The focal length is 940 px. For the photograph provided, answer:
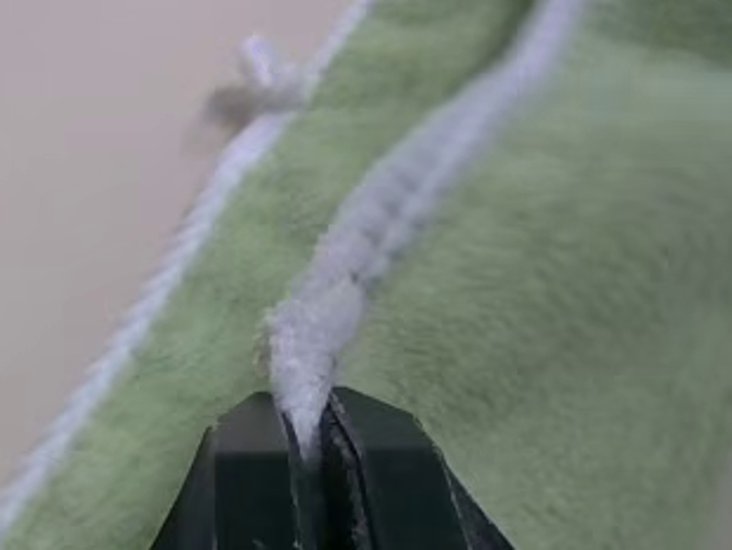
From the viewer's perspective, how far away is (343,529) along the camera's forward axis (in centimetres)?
7.3

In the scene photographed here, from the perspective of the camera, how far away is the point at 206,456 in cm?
7.7

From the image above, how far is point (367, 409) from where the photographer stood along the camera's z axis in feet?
0.281

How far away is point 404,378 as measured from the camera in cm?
12.2

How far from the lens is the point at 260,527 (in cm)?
6.8

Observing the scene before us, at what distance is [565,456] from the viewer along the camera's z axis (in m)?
0.122

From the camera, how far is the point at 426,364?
0.405 ft
